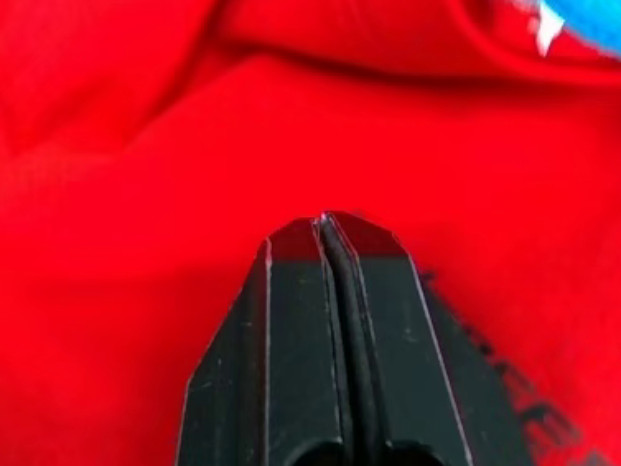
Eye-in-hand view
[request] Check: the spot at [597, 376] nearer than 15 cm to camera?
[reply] Yes
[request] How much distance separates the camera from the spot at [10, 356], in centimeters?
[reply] 10.2 cm
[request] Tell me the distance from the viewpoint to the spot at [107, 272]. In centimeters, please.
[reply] 10.6 cm
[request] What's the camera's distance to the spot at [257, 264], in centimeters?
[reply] 7.8 cm
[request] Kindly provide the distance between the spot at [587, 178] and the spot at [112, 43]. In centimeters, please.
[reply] 8.3 cm
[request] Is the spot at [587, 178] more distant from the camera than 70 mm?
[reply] Yes
